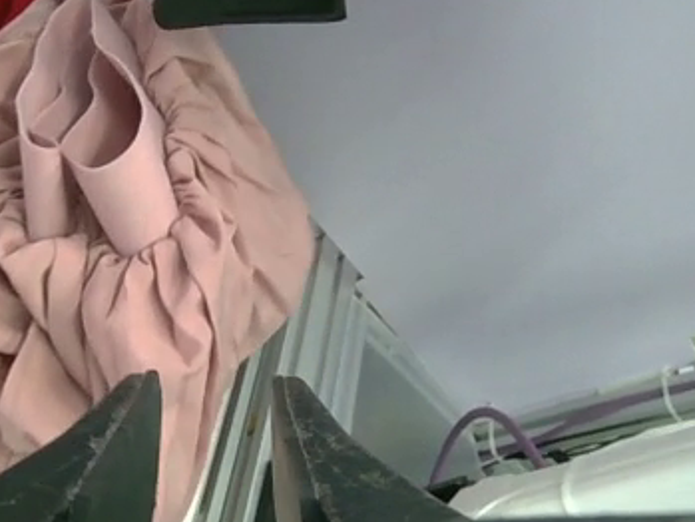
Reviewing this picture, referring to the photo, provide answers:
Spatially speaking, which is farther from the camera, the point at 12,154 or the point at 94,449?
the point at 12,154

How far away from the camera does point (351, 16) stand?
51.3 cm

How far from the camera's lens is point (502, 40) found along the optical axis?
0.516 meters

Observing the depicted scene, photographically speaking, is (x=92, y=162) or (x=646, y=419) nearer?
(x=92, y=162)

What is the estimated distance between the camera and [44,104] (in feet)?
1.015

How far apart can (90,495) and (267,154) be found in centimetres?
34.4

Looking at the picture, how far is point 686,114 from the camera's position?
21.44 inches

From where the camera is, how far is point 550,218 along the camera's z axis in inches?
24.35

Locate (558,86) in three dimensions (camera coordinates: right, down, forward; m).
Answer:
(0.136, -0.113, 0.536)

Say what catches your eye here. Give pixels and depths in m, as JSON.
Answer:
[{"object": "pink skirt", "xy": [102, 234], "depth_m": 0.305}]

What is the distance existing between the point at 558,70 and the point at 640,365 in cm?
32.7

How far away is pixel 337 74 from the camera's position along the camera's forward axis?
54.6 centimetres

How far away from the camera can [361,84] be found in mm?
550

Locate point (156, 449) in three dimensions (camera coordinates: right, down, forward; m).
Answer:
(-0.033, 0.033, 0.131)

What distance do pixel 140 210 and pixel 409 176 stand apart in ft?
1.092

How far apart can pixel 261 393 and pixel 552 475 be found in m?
0.228

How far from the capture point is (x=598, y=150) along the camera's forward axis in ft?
1.872
